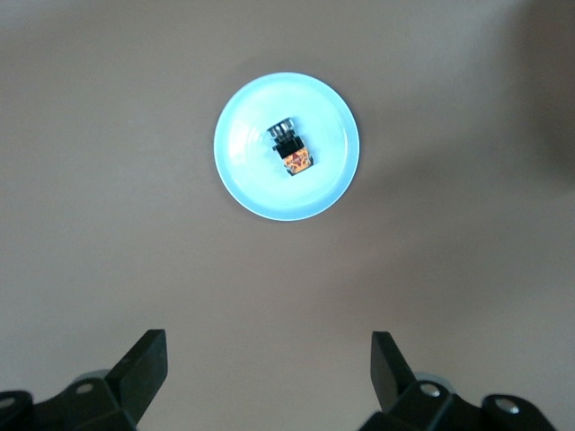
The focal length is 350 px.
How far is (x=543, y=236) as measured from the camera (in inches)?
18.85

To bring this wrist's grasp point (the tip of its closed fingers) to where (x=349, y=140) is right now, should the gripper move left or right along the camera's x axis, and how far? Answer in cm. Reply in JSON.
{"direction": "right", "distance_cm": 8.6}

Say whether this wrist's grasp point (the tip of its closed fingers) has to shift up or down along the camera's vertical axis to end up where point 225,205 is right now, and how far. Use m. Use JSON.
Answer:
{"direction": "up", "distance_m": 0.082}

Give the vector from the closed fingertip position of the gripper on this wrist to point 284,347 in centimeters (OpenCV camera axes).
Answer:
(0.1, 13.3, 36.3)

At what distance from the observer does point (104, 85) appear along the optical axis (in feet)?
1.470

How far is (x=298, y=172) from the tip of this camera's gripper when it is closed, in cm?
30.0

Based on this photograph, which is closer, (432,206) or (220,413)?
(432,206)

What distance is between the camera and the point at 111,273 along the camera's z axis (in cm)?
50.7

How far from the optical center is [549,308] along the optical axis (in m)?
0.502

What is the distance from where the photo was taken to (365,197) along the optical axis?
0.473 metres

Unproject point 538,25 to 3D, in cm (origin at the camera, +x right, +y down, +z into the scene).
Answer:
(30.2, -23.6, 42.1)

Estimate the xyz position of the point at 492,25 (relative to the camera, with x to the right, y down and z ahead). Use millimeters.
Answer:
(247, -237, 422)

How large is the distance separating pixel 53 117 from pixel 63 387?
418 millimetres

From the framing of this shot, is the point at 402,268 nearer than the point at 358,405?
Yes

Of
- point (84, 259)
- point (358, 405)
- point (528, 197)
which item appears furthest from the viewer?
point (358, 405)

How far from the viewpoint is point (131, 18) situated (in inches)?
16.92

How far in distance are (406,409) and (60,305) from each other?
0.574 m

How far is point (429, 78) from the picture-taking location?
437 millimetres

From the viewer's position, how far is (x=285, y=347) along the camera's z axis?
527mm

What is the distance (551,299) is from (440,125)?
0.304 meters

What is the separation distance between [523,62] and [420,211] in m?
0.222

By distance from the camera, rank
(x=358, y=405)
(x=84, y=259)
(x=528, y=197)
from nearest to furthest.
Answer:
(x=528, y=197) → (x=84, y=259) → (x=358, y=405)

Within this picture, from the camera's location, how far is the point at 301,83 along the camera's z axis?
1.410ft

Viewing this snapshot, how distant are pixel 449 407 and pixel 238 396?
1.707 feet

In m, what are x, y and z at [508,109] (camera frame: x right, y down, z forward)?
(0.280, -0.141, 0.443)

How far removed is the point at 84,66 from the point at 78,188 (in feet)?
0.523
